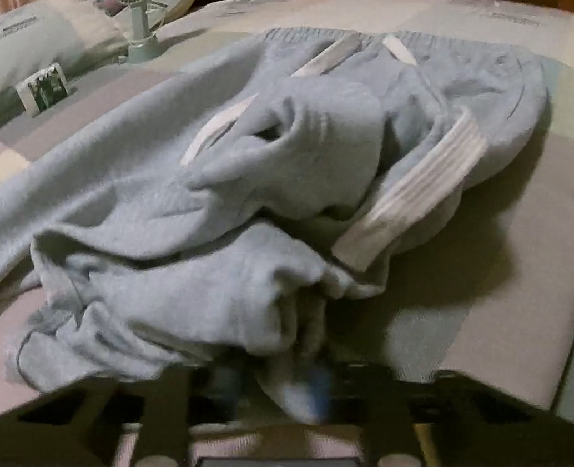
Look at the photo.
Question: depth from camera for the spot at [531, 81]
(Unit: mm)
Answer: 305 millimetres

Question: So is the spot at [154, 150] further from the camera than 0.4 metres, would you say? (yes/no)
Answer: no

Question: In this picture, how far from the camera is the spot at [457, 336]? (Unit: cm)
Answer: 15.8 centimetres

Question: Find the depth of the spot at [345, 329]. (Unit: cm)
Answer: 17.0 centimetres

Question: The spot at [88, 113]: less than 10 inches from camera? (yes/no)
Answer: no

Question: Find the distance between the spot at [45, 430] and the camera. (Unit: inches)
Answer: 2.4 inches

